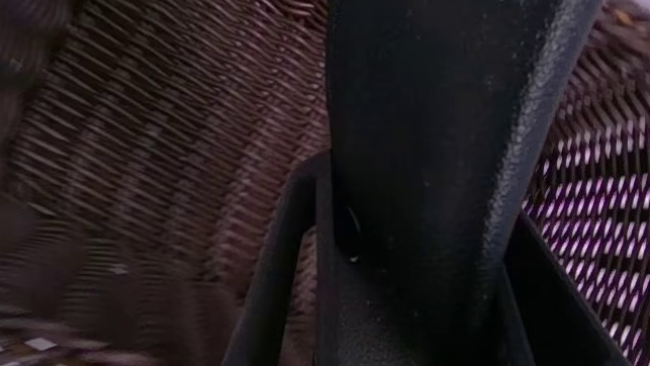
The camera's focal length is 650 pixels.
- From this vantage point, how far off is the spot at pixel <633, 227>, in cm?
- Depth: 27.7 centimeters.
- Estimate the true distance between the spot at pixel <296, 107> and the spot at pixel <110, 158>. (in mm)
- I get 85 millimeters.
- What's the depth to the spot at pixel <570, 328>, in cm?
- That's 8.6 centimeters.
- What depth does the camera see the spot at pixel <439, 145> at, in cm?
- Roughly 8.1 centimeters.
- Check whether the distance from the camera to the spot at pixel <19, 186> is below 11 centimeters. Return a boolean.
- false
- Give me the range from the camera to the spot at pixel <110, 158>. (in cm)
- Depth: 26.9 centimeters.
